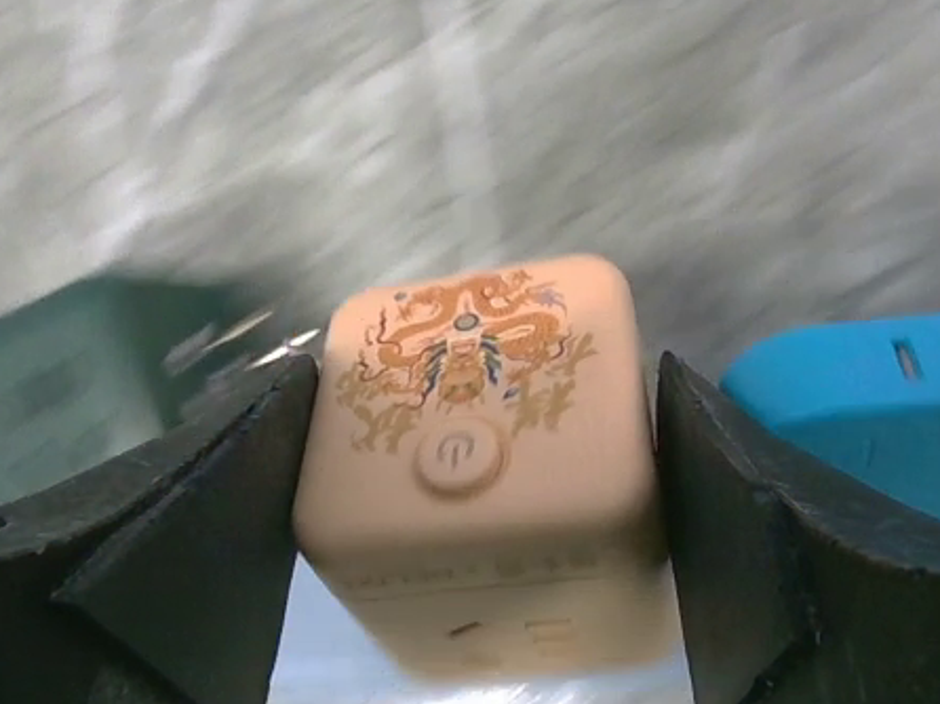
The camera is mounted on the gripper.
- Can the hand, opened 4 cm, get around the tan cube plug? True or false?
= False
